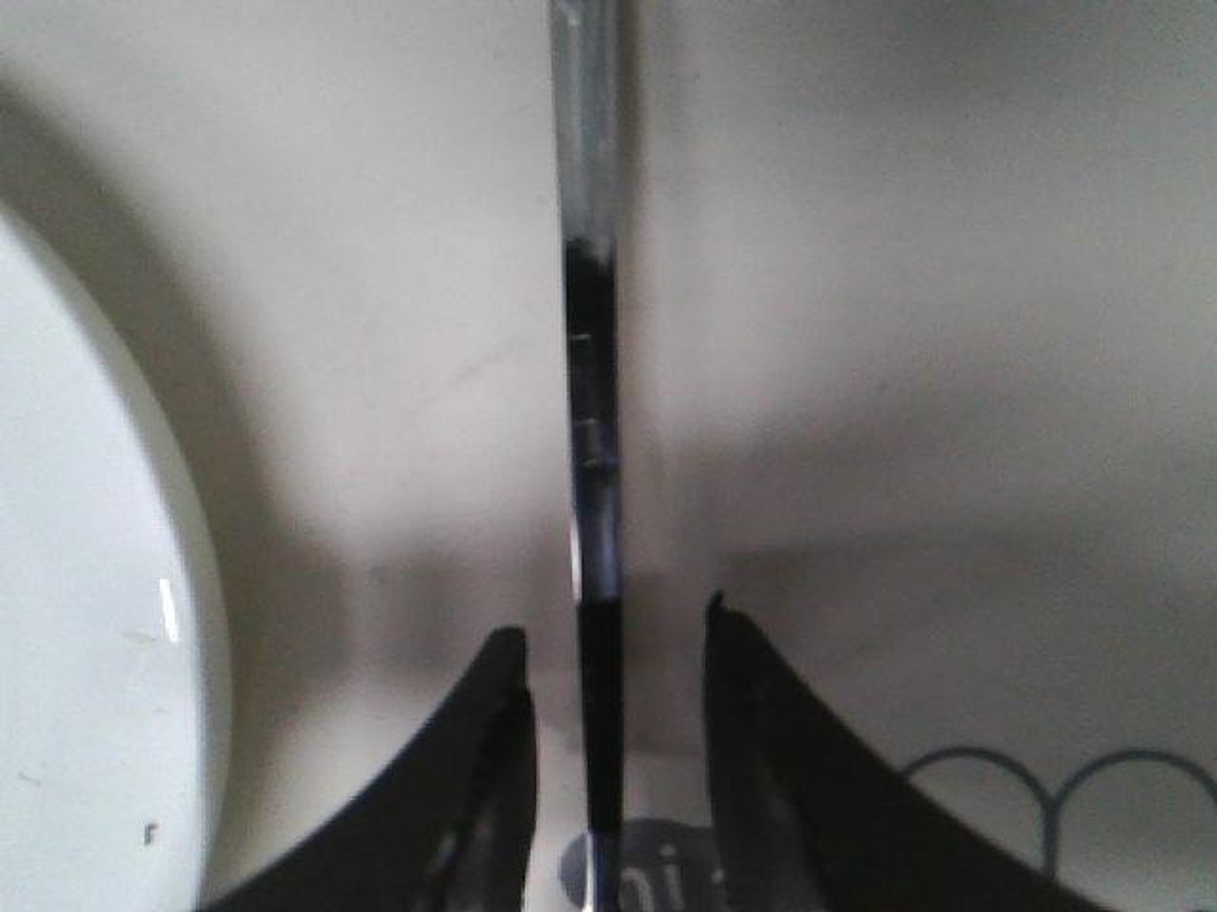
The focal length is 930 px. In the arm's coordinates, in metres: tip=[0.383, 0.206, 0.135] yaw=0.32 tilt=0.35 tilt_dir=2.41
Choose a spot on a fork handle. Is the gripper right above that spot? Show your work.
Fork handle: at (594, 458)
Going straight down, the gripper lands at: (643, 656)
Gap right in the picture ≈ -0.005 m
Gap up in the picture ≈ 0.028 m
Picture right, in the arm's axes = (cos(yaw), sin(yaw)) = (cos(0.32), sin(0.32)) = (0.949, 0.315)
Picture up, in the arm's axes = (-sin(yaw), cos(yaw)) = (-0.315, 0.949)
Move = gap right × picture right + gap up × picture up = -0.005 × (0.949, 0.315) + 0.028 × (-0.315, 0.949) = (-0.014, 0.025) m
Goal = tip + move = (0.383, 0.206) + (-0.014, 0.025) = (0.369, 0.231) m
Distance to move = √((-0.014)² + 0.025²) = 0.029 m
Lined up (within 0.02 m)? 0.029 ≥ 0.02, so no
